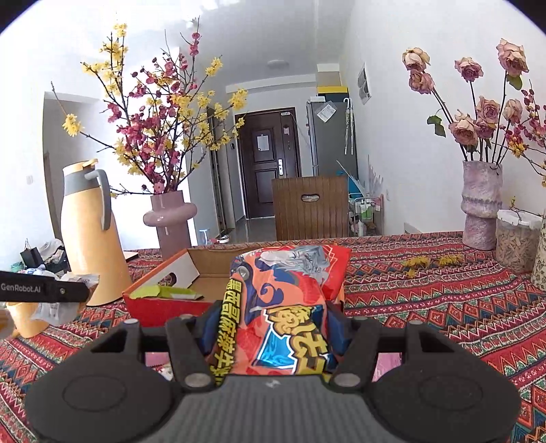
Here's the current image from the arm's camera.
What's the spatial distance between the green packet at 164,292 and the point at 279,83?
461.9 centimeters.
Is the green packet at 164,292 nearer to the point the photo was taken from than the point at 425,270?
Yes.
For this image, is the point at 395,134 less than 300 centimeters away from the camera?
Yes.
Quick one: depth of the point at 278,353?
10.2 centimeters.
